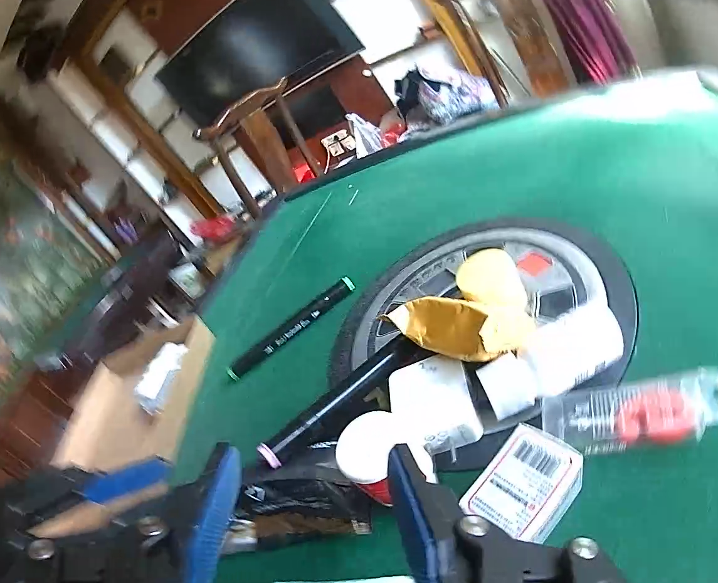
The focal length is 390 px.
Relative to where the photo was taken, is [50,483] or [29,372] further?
[29,372]

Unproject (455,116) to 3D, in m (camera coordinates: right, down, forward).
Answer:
(0.463, -0.825, 1.642)

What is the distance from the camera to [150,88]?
2251 millimetres

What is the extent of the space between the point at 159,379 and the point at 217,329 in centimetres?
11.9

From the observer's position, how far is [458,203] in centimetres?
39.4

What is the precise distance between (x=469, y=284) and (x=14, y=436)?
3.065 meters

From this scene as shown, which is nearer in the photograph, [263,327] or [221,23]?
[263,327]

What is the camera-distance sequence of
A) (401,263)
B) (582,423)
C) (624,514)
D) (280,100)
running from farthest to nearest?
(280,100) → (401,263) → (582,423) → (624,514)

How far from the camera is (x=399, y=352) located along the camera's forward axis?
0.768 ft

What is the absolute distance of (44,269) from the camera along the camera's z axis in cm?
238.4

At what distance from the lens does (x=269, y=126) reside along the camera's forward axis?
1.100 m

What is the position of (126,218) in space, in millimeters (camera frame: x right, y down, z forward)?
(-2093, -749, 3059)

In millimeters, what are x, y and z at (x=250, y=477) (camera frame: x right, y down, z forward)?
(-60, 104, 192)

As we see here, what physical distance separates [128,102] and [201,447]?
300.8 cm

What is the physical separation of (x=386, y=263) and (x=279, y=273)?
0.175 m

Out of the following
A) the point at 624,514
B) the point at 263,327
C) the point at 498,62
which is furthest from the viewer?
the point at 498,62

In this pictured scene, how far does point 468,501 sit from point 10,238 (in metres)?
3.504

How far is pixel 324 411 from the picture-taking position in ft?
0.710

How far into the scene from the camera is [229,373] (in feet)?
1.141

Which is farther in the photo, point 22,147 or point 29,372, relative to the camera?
point 22,147

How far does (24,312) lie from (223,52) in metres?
2.388

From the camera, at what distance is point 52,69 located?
1.992m

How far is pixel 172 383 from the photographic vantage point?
352mm
